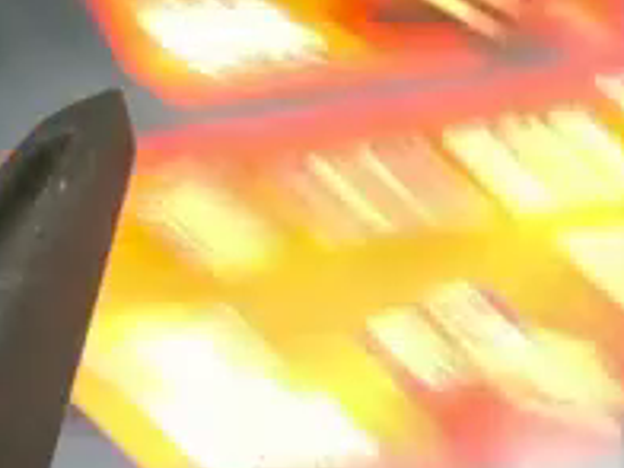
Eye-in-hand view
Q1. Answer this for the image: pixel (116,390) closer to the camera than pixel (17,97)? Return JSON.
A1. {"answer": true}

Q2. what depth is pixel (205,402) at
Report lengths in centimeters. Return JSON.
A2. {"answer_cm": 27.6}

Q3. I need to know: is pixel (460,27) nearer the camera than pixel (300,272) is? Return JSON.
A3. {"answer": false}

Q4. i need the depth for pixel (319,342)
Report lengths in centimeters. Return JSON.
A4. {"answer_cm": 25.8}

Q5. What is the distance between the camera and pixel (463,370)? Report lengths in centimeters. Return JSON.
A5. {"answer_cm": 27.3}

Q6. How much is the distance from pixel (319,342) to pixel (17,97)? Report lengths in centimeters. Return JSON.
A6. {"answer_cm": 21.3}

